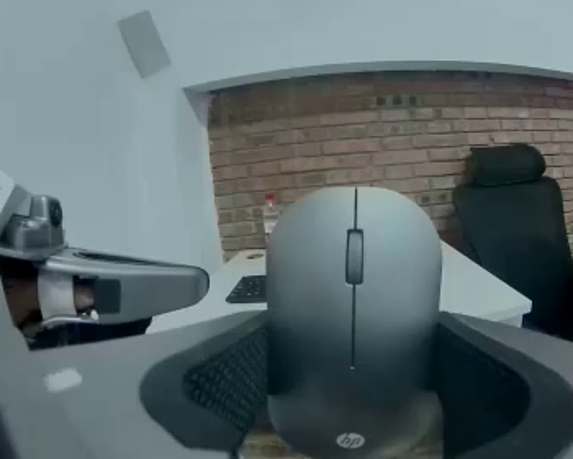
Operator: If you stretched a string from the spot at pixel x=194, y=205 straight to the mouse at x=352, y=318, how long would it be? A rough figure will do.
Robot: My estimate is 979 mm.
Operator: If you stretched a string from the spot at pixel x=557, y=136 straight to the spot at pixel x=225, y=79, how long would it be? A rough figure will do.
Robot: My estimate is 1508 mm.
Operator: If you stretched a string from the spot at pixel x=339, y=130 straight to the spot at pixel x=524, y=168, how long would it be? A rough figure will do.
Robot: My estimate is 765 mm.
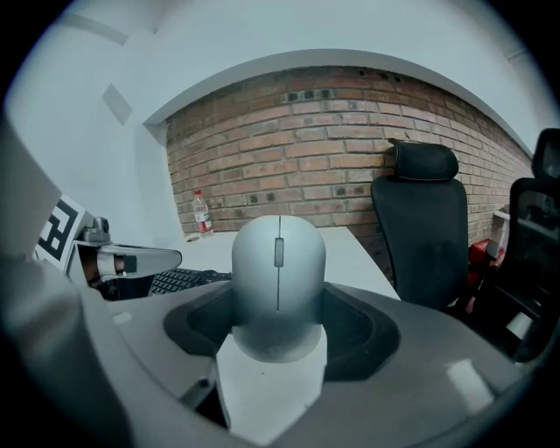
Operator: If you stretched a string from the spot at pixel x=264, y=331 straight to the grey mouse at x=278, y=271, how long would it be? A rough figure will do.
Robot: My estimate is 40 mm.
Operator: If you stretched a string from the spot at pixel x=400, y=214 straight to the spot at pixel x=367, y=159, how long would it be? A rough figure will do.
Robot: My estimate is 257 mm.
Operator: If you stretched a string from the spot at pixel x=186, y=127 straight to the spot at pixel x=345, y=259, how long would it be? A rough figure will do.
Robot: My estimate is 915 mm.
